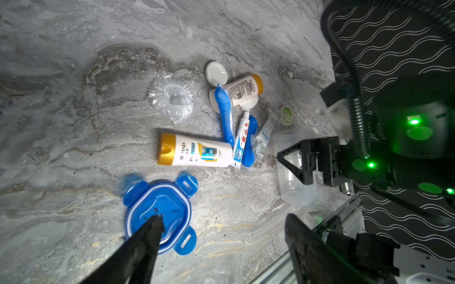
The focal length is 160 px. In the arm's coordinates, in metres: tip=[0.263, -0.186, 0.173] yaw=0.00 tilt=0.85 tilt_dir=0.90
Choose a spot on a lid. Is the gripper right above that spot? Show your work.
Lid: pixel (161, 198)
Spot straight below the gripper: (160, 189)
Error right in the picture ≈ 0.004 m
Error up in the picture ≈ -0.012 m
Picture right, in the arm's axes = (cos(yaw), sin(yaw)) = (cos(0.00), sin(0.00)) = (1.000, 0.000)
Picture up, in the arm's axes = (-sin(yaw), cos(yaw)) = (0.000, 1.000)
Move = error right * picture right + error up * picture up = 0.004 * (1.000, 0.000) + (-0.012) * (0.000, 1.000) = (0.004, -0.012) m
Target = tip + move = (0.263, -0.186) + (0.004, -0.012) = (0.267, -0.198) m
Length of the move = sqrt(0.004^2 + (-0.012)^2) = 0.013 m
Lined up (within 0.02 m)? 0.013 < 0.02, so yes
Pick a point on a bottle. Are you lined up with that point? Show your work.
Bottle: pixel (182, 150)
Spot straight below the gripper: (160, 189)
Error right in the picture ≈ 0.024 m
Error up in the picture ≈ 0.051 m
Picture right, in the arm's axes = (cos(yaw), sin(yaw)) = (cos(0.00), sin(0.00)) = (1.000, 0.000)
Picture up, in the arm's axes = (-sin(yaw), cos(yaw)) = (0.000, 1.000)
Move = error right * picture right + error up * picture up = 0.024 * (1.000, 0.000) + 0.051 * (0.000, 1.000) = (0.024, 0.051) m
Target = tip + move = (0.263, -0.186) + (0.024, 0.051) = (0.287, -0.135) m
Length of the move = sqrt(0.024^2 + 0.051^2) = 0.056 m
Lined up (within 0.02 m)? 0.056 >= 0.02, so no
